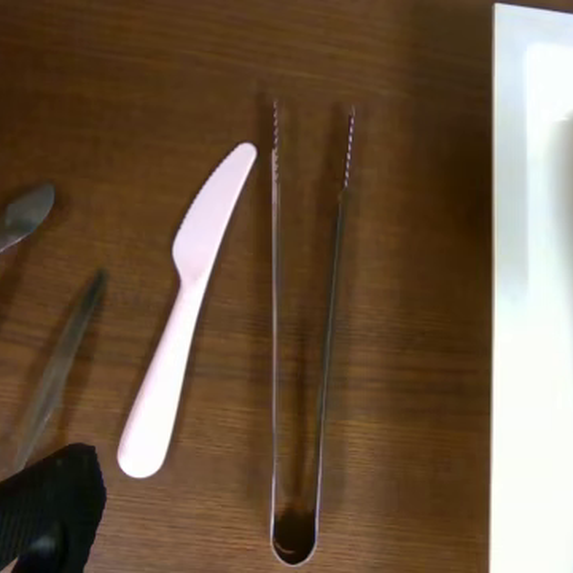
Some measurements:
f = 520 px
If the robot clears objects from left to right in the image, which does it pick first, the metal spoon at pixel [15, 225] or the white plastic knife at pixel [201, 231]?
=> The metal spoon
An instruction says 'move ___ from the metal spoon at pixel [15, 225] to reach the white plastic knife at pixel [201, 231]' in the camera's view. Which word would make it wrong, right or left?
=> Left
